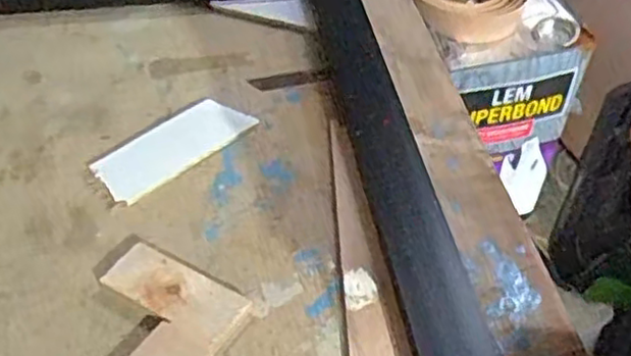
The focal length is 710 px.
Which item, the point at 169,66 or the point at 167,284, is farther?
the point at 169,66

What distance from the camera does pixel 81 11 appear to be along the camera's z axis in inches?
26.07

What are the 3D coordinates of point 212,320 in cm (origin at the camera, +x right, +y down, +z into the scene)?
(-6.2, 8.7, 43.1)

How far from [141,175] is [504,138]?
1.939ft

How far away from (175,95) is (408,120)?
192 mm

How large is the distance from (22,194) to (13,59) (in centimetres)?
16.1

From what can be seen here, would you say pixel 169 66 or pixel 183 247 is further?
pixel 169 66

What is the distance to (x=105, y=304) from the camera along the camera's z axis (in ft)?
1.488

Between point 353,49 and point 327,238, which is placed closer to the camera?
point 327,238

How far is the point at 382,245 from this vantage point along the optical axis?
1.580ft

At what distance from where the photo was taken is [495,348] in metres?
0.423

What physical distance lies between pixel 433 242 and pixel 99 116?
28.4 cm

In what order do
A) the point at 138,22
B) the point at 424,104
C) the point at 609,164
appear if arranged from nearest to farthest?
the point at 609,164 < the point at 424,104 < the point at 138,22

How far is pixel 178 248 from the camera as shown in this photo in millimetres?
477

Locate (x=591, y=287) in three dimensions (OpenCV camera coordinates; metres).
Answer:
(0.158, 0.062, 0.391)

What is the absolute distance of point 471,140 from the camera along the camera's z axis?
55.0 centimetres

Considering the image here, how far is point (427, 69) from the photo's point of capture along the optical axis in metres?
0.617

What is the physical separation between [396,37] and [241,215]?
0.819 feet

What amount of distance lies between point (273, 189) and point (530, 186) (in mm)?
651

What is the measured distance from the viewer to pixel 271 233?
0.489m

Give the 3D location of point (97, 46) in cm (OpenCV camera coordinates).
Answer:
(-19.0, -11.5, 64.2)

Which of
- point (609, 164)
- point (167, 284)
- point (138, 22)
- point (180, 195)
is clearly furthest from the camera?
point (138, 22)

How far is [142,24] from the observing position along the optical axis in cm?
66.5
